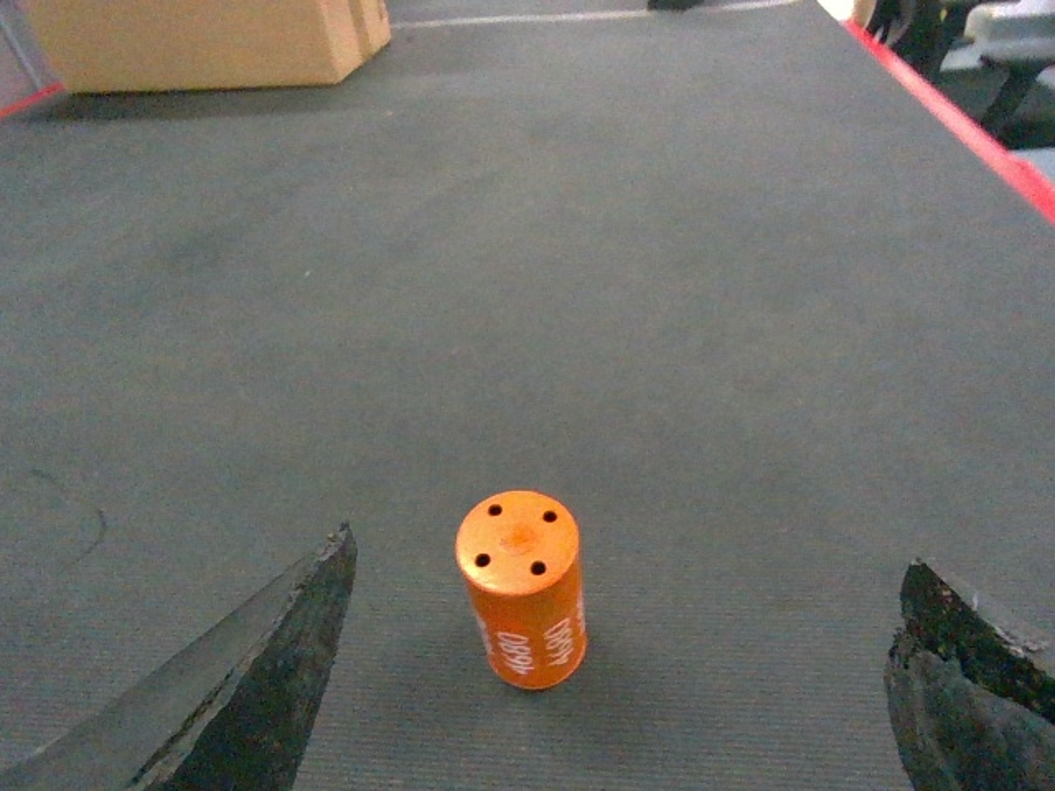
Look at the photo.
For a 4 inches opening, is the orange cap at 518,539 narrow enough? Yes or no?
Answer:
yes
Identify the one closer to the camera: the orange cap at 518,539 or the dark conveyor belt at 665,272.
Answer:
The orange cap is closest.
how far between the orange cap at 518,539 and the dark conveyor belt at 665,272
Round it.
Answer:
Close to 34 centimeters.
